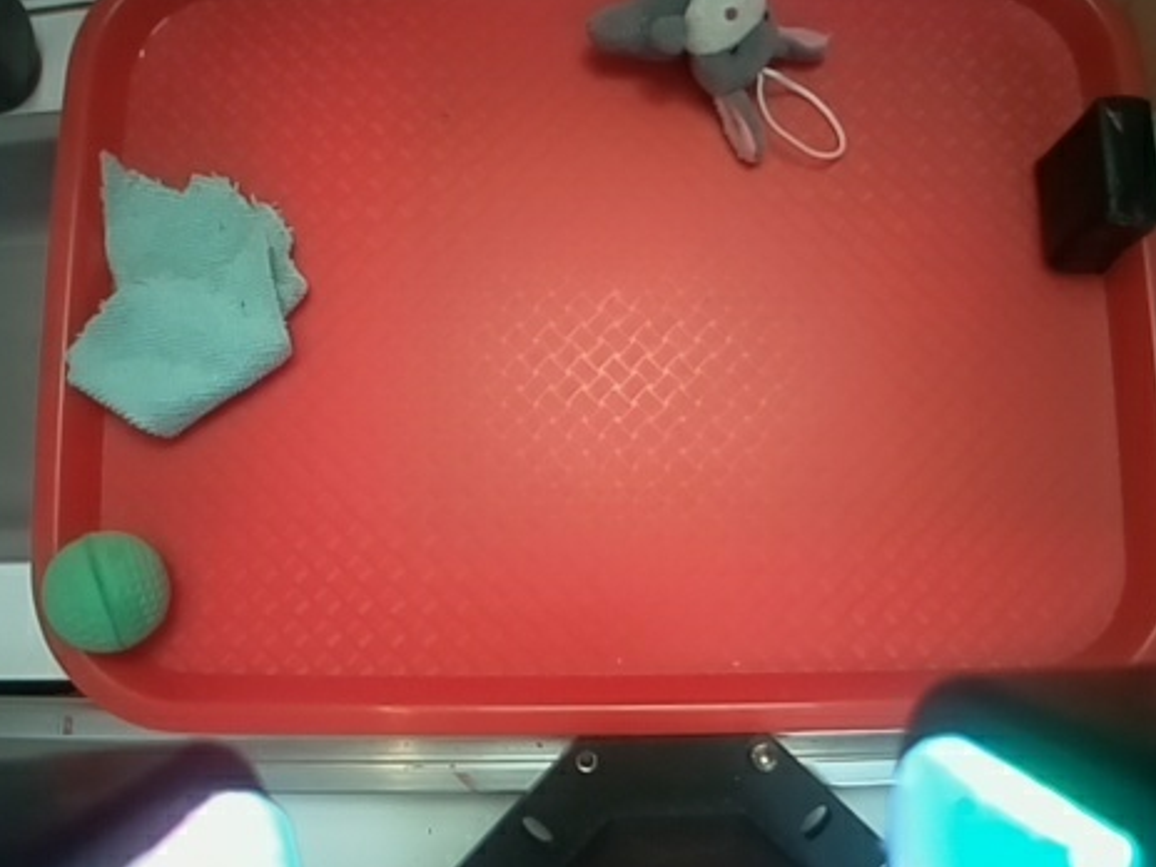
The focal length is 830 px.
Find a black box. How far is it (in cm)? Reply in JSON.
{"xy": [1102, 183], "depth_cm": 26.5}
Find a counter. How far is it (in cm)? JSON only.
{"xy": [409, 858], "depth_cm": 28.4}
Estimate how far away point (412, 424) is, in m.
0.30
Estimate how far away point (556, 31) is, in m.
0.31
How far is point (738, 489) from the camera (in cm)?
29.5
